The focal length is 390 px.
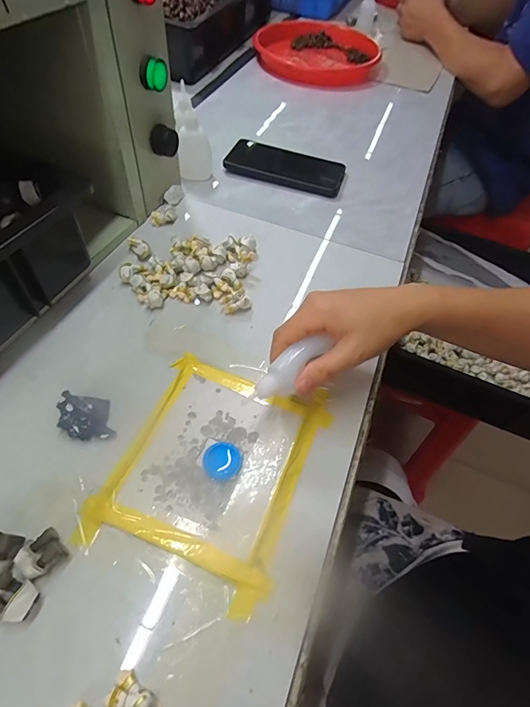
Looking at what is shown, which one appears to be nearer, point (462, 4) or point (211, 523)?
point (211, 523)

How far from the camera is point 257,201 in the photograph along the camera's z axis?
515 millimetres

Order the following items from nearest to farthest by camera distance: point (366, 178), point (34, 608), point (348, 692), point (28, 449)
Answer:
point (34, 608)
point (28, 449)
point (348, 692)
point (366, 178)

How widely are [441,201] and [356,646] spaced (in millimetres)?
1019

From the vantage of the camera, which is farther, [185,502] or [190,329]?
[190,329]

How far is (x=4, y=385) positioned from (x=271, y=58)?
77.1 centimetres

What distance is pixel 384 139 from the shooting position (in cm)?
60.2

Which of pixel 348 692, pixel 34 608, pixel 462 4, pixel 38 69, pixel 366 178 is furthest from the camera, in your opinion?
pixel 462 4

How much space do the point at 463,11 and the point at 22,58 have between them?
1.174 m

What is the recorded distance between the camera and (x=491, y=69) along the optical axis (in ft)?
2.454

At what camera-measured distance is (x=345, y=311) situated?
29.6cm

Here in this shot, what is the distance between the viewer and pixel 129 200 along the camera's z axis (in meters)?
0.444

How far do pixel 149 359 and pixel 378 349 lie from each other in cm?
20.7

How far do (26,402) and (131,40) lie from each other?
1.107ft

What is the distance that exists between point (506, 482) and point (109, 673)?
123.7 centimetres

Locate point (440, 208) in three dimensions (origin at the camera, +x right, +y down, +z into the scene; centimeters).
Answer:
(46.9, -38.7, 103.6)

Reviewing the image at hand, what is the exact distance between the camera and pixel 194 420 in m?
0.327

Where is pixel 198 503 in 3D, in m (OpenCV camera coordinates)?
(-0.049, 0.112, 0.290)

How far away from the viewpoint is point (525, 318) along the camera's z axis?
0.316 meters

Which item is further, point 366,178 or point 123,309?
point 366,178

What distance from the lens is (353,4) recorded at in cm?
107.7

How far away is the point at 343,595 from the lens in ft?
1.311

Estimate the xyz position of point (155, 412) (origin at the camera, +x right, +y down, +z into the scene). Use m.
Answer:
(-0.094, 0.050, 0.331)
